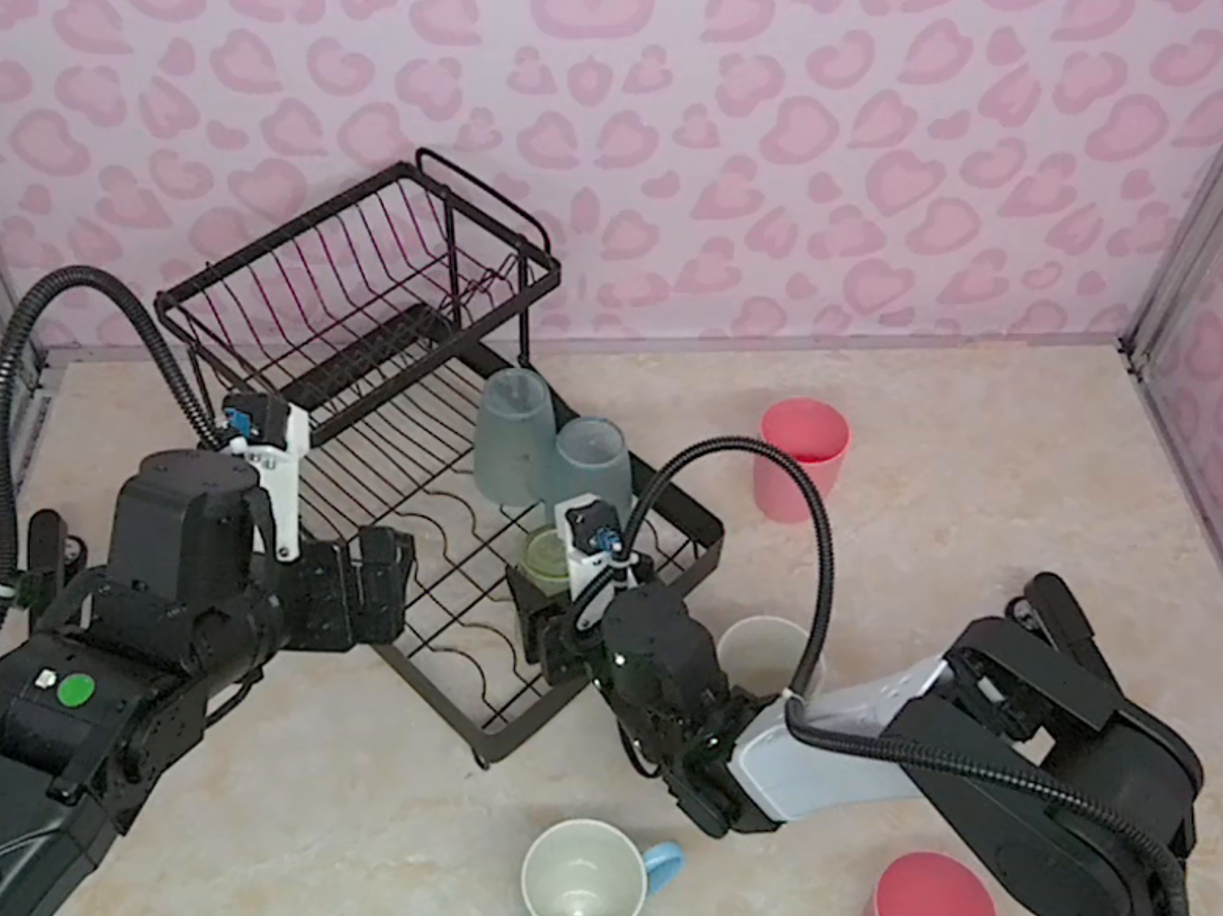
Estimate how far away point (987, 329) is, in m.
1.260
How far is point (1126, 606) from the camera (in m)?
1.036
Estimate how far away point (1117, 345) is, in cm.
125.7
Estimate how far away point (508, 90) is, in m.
1.042
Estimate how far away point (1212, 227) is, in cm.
112.2
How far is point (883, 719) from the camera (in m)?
0.592
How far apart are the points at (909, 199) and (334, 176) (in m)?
0.551
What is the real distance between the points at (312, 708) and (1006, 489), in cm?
67.2
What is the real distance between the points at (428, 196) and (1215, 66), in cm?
69.7
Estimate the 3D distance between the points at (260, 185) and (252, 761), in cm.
52.9
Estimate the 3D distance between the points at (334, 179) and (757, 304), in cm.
45.3
